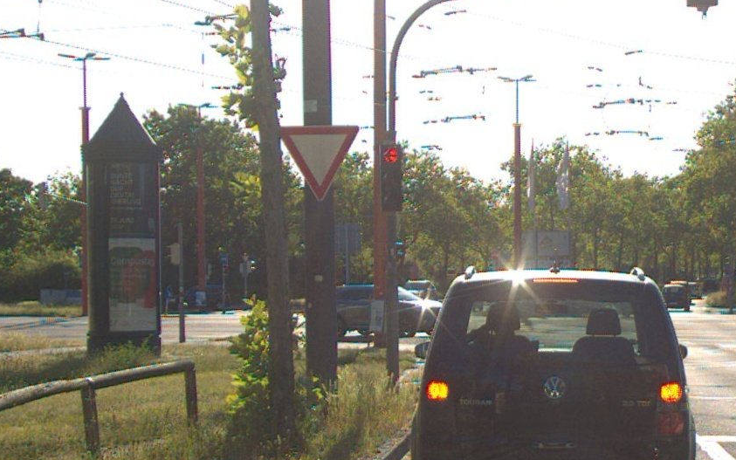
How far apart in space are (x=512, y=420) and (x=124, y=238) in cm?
2363

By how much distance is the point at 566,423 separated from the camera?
7886 mm

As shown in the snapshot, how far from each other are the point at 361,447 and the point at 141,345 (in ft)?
63.2

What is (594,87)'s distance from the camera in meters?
37.0

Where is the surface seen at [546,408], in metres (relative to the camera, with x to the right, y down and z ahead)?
(1.00, 0.96, 7.90)

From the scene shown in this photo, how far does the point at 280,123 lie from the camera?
12704mm

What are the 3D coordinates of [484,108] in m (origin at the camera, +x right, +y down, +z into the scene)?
(2.68, -2.68, 32.77)

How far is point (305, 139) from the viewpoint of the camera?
14.7 meters

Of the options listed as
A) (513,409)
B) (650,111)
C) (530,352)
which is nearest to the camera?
(513,409)

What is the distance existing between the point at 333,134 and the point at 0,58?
12.1m

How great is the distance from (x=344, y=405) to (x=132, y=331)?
691 inches

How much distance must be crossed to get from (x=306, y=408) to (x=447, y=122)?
20982 mm

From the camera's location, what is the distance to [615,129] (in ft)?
120

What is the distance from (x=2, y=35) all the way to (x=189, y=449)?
1419 cm

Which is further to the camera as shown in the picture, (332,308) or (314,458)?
(332,308)

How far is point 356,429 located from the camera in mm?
13201

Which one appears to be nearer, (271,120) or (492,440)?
(492,440)

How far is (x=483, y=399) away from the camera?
26.1 ft

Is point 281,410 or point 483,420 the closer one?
point 483,420

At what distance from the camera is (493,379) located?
7.94 meters

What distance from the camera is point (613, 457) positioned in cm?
782

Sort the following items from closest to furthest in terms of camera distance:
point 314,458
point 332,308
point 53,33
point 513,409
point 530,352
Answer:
point 513,409, point 530,352, point 314,458, point 53,33, point 332,308

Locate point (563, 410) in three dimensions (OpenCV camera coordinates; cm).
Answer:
(111, 98, 794)
